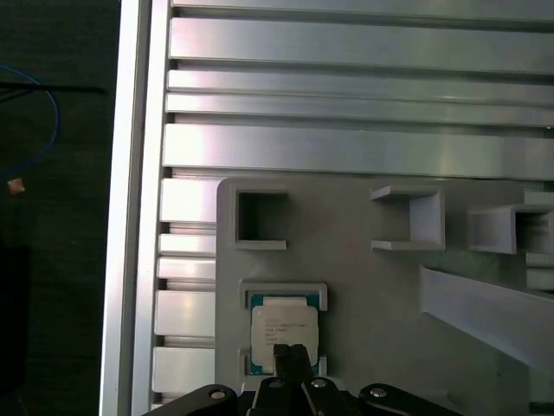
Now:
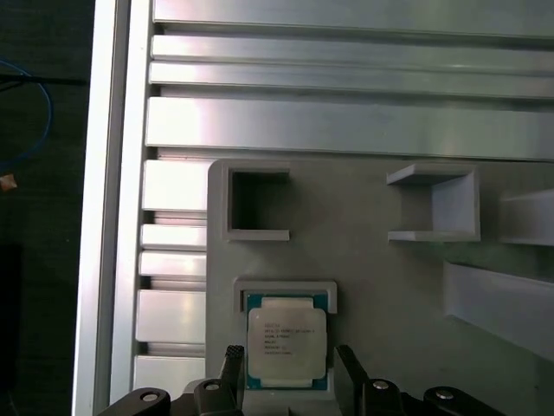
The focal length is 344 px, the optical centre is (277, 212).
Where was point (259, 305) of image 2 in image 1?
[261, 303]
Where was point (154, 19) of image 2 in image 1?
[170, 56]
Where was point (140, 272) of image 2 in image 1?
[158, 275]
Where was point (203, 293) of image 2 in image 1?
[213, 293]
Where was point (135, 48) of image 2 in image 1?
[153, 82]
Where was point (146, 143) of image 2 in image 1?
[163, 164]
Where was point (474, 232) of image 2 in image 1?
[440, 243]
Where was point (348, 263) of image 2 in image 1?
[337, 267]
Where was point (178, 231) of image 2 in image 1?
[191, 240]
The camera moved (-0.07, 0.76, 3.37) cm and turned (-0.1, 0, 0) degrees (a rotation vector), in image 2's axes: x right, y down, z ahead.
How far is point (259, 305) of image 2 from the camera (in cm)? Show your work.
In image 1: (261, 303)
Lens distortion: small
With the camera's turn undone = (261, 303) rotated by (0.1, 0, 0) degrees = (261, 302)
Disparity in y = 302 - 305 = -3 px, too small to triangulate
Depth: about 18.9 cm
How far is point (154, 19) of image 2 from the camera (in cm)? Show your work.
In image 1: (170, 56)
Lens distortion: small
With the camera's turn undone = (170, 56) rotated by (0.1, 0, 0) degrees = (170, 55)
Disparity in y = 55 - 19 = 36 px
Pixels from centre = 55 - 212 = -157 px
Depth = (focal length * move down - pixels from centre * move ahead) / disparity = (344 * 0.76 - (-157) * 3.37) / 36 = (261.44 - (-529.09)) / 36 = 790.53 / 36 = 22.0 cm
